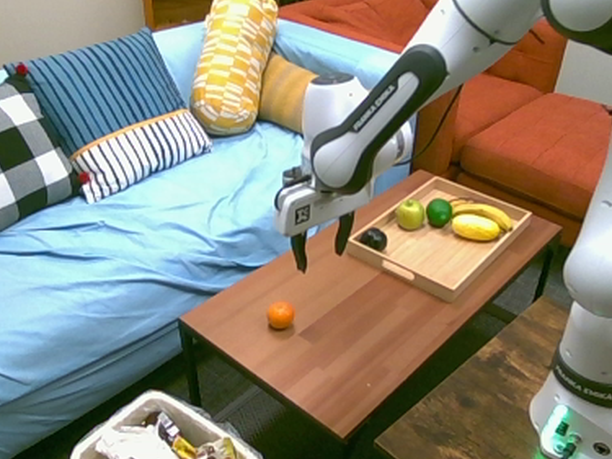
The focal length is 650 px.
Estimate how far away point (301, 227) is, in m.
1.088
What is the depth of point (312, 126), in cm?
100.8
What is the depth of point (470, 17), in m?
0.766
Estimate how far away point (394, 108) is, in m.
0.836
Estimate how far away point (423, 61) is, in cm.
79.7
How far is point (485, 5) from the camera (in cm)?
75.1
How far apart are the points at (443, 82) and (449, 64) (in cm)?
2.3
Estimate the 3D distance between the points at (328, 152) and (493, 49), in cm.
25.3
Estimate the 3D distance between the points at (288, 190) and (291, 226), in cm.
6.2
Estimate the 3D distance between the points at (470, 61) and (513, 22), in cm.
6.6
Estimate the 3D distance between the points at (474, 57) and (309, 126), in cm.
29.8
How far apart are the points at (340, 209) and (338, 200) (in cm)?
2.2
